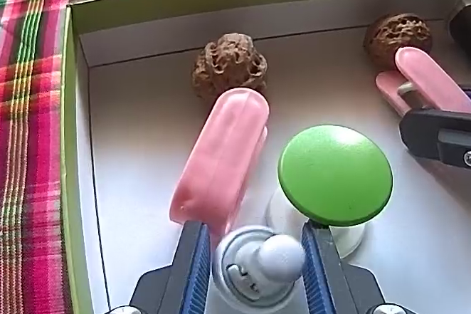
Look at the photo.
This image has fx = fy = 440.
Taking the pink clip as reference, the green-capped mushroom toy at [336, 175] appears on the right side in the photo.
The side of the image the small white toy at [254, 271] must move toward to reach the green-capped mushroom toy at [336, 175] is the right.
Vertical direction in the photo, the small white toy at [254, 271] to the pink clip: up.
